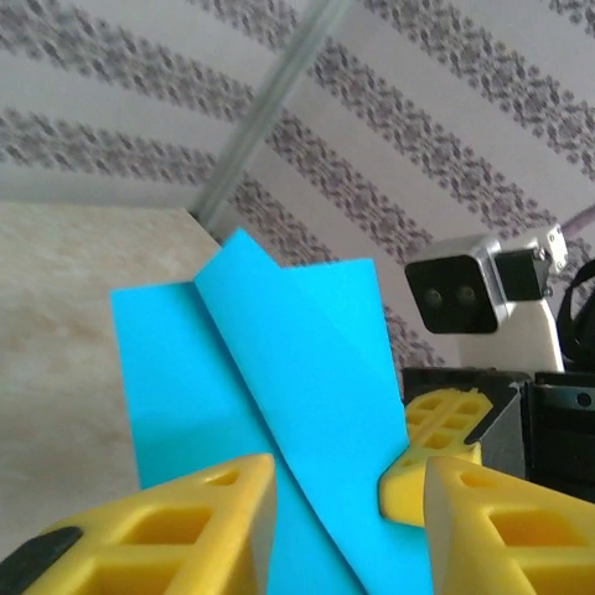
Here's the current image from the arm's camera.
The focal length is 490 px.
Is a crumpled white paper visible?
No.
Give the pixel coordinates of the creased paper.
<268, 373>
